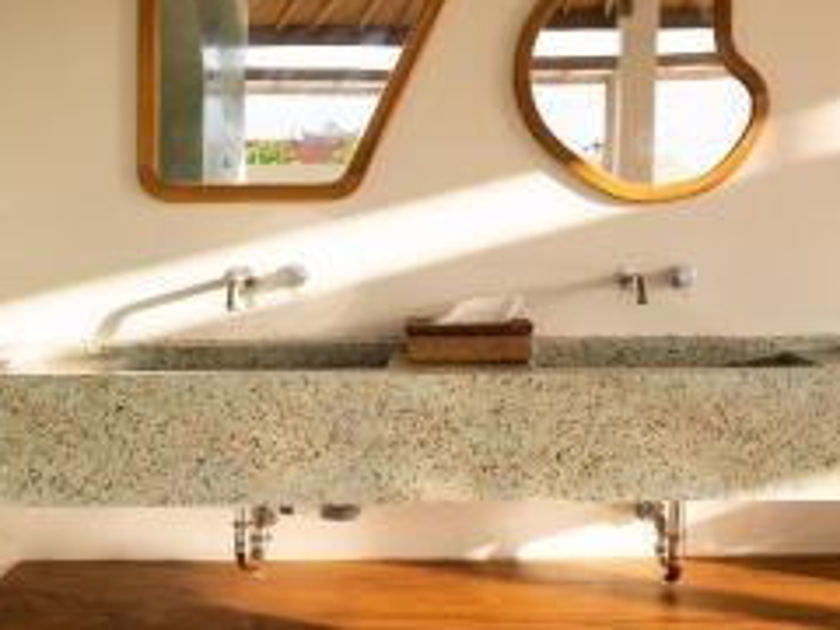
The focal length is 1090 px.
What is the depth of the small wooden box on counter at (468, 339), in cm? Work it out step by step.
Edges: (402, 343), (533, 341)
Actual span: about 28.0 cm
Apparent span = sqrt((533 - 402)^2 + (343 - 341)^2) = 131 px
Distance = focal length * actual span / apparent span = 1090 * 28.0 / 131 = 233.0 cm
